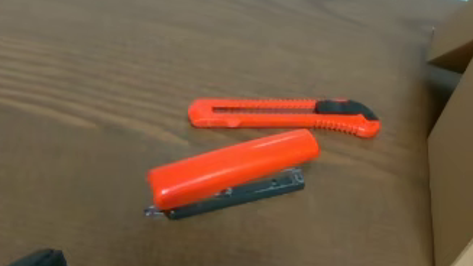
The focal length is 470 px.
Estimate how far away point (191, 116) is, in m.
0.331
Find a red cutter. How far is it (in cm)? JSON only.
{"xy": [340, 116], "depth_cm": 36.1}
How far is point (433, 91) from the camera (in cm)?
43.8
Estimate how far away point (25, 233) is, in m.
0.248
